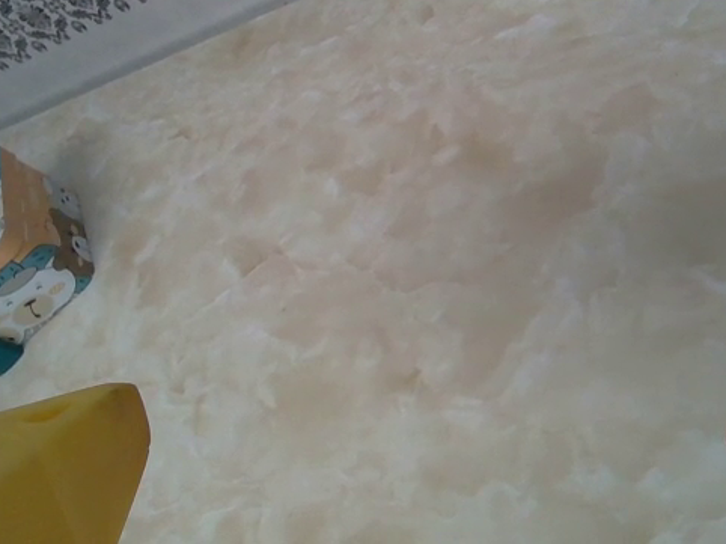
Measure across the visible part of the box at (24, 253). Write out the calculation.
Actual size ≈ 13.5 cm
Endpoints: (24, 165), (24, 342)
Size in the image = 342 - 165 = 177 px
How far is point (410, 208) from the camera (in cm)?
34.3
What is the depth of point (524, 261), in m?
0.295
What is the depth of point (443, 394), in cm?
27.7
